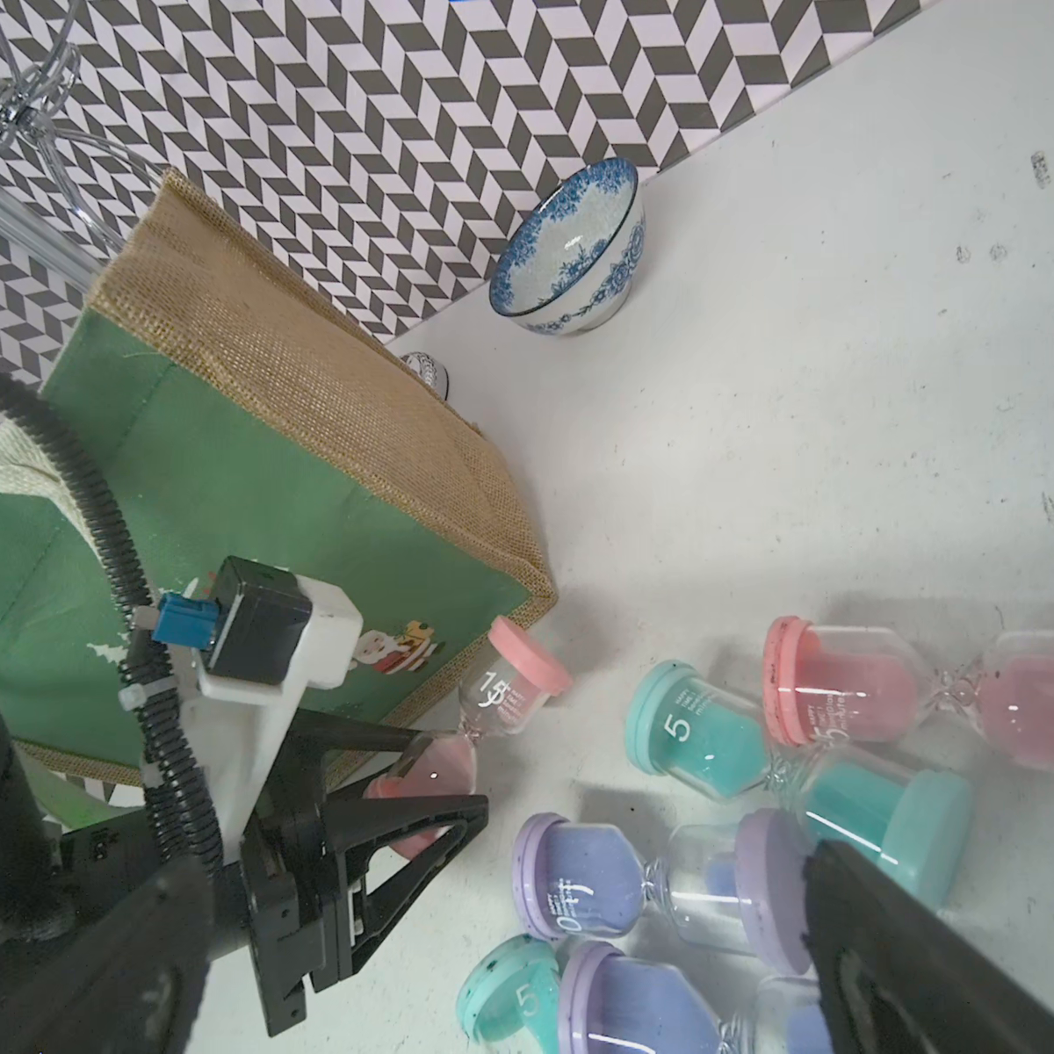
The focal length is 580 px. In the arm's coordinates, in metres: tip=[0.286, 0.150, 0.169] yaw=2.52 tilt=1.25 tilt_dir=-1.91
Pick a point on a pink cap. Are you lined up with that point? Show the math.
Pink cap: at (511, 642)
Where the gripper would land if lowered vertically: (770, 973)
Error right in the picture ≈ -0.068 m
Error up in the picture ≈ 0.120 m
Picture right, in the arm's axes = (cos(yaw), sin(yaw)) = (cos(2.52), sin(2.52)) = (-0.813, 0.582)
Picture up, in the arm's axes = (-sin(yaw), cos(yaw)) = (-0.582, -0.813)
Move = error right * picture right + error up * picture up = -0.068 * (-0.813, 0.582) + 0.120 * (-0.582, -0.813) = (-0.015, -0.137) m
Goal = tip + move = (0.286, 0.150) + (-0.015, -0.137) = (0.271, 0.013) m
Length of the move = sqrt((-0.015)^2 + (-0.137)^2) = 0.138 m
Lined up (within 0.02 m)? 0.138 >= 0.02, so no
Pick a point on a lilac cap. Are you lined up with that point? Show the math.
Lilac cap: at (769, 836)
Where the gripper would land if lowered vertically: (770, 973)
Error right in the picture ≈ 0.016 m
Error up in the picture ≈ 0.030 m
Picture right, in the arm's axes = (cos(yaw), sin(yaw)) = (cos(2.52), sin(2.52)) = (-0.813, 0.582)
Picture up, in the arm's axes = (-sin(yaw), cos(yaw)) = (-0.582, -0.813)
Move = error right * picture right + error up * picture up = 0.016 * (-0.813, 0.582) + 0.030 * (-0.582, -0.813) = (-0.030, -0.015) m
Goal = tip + move = (0.286, 0.150) + (-0.030, -0.015) = (0.256, 0.135) m
Length of the move = sqrt((-0.030)^2 + (-0.015)^2) = 0.034 m
Lined up (within 0.02 m)? 0.034 >= 0.02, so no
